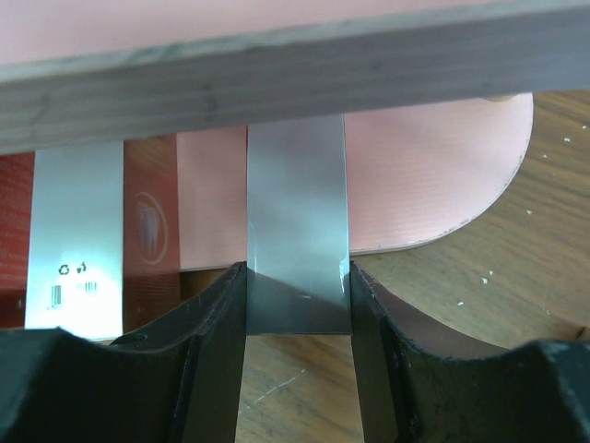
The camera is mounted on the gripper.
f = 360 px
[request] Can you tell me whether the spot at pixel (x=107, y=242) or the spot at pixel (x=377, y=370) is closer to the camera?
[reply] The spot at pixel (x=377, y=370).
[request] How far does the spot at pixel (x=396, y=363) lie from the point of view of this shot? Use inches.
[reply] It's roughly 2.9 inches from the lens.
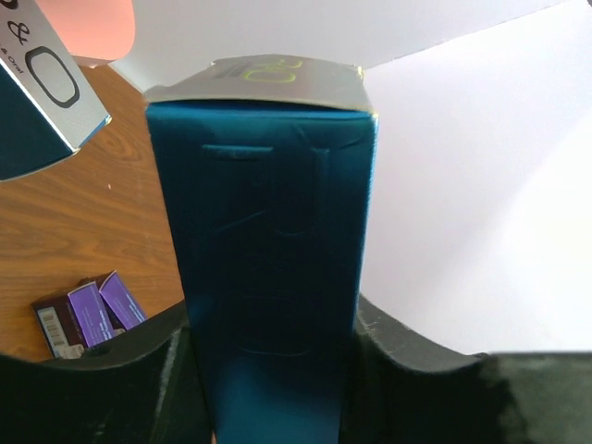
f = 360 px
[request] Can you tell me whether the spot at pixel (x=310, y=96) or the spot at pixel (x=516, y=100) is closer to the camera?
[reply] The spot at pixel (x=310, y=96).
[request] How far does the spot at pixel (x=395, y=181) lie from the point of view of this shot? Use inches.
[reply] It's roughly 30.1 inches from the lens.
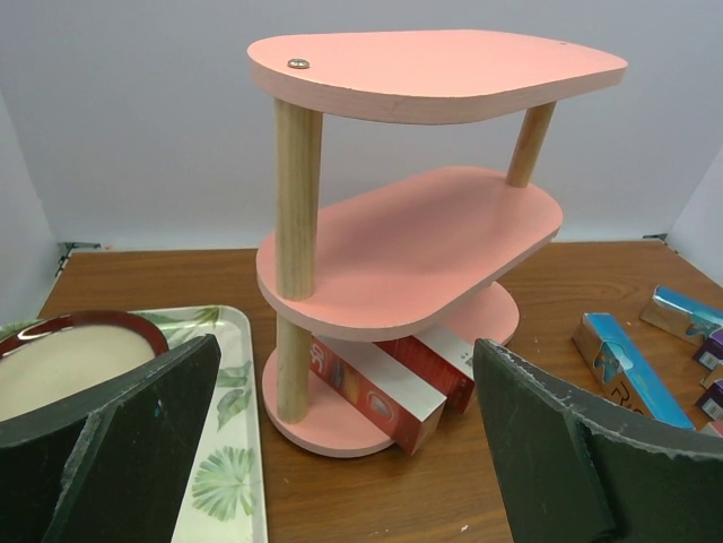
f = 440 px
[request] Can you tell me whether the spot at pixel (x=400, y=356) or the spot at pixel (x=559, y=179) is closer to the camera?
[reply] The spot at pixel (x=400, y=356).
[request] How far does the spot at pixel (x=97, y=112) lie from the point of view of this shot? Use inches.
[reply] It's roughly 23.5 inches from the lens.
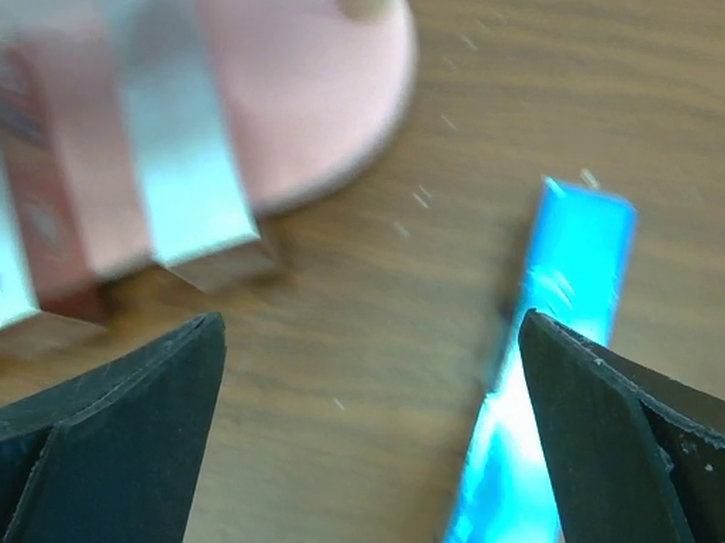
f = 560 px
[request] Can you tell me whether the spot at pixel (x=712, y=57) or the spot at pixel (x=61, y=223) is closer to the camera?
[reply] The spot at pixel (x=61, y=223).
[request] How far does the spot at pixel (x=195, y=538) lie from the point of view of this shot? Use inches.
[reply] It's roughly 10.8 inches from the lens.
